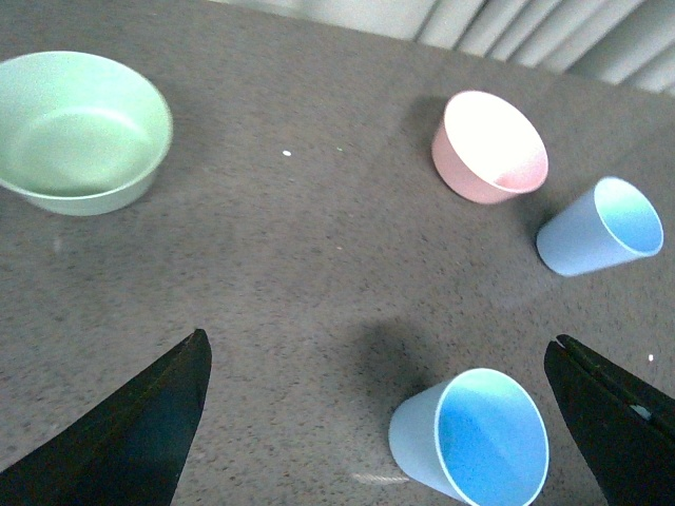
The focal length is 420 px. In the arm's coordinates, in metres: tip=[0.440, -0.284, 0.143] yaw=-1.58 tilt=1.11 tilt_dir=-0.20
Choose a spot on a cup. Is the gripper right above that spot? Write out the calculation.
Cup: at (467, 438)
Spot straight below the gripper: (225, 449)
Gap right in the image: about 0.156 m
Gap up in the image: about 0.012 m
Image right, in the arm's axes = (cos(yaw), sin(yaw)) = (cos(-1.58), sin(-1.58)) = (-0.009, -1.000)
Image up, in the arm's axes = (-sin(yaw), cos(yaw)) = (1.000, -0.009)
Move = gap right * image right + gap up * image up = 0.156 * (-0.009, -1.000) + 0.012 * (1.000, -0.009) = (0.011, -0.156) m
Target = tip + move = (0.440, -0.284) + (0.011, -0.156) = (0.451, -0.440) m
Length of the move = sqrt(0.011^2 + (-0.156)^2) = 0.156 m
Lined up (within 0.02 m)? 0.156 >= 0.02, so no
